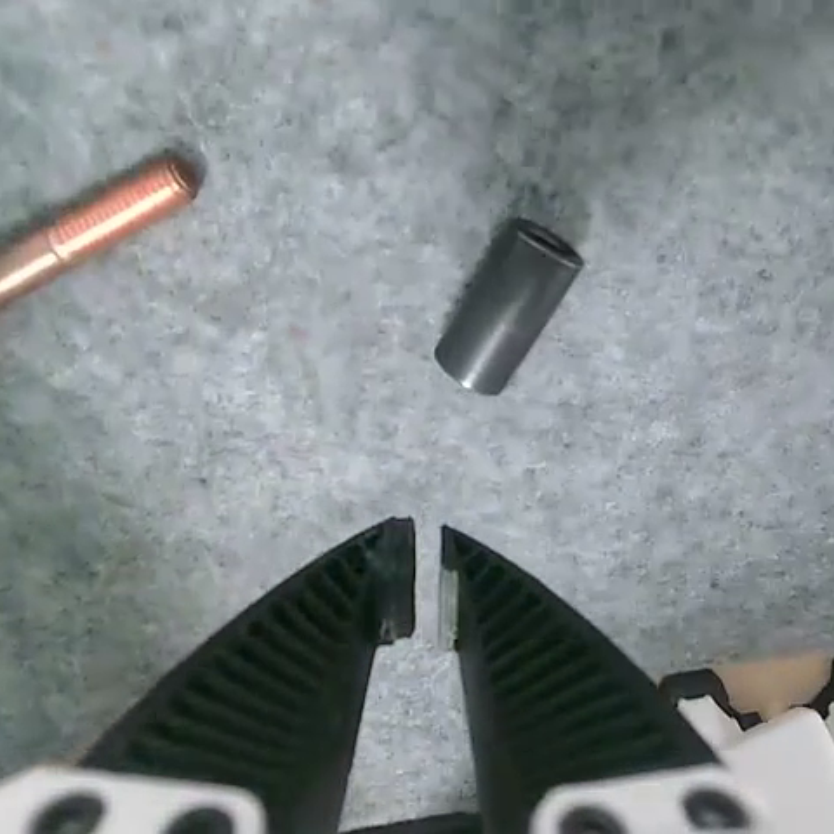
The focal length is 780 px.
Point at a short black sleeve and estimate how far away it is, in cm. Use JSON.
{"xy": [506, 304], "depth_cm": 16.0}
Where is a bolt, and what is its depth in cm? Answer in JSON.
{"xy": [37, 261], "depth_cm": 15.6}
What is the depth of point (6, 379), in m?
0.178
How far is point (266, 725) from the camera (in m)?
0.087
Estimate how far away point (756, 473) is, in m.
0.202
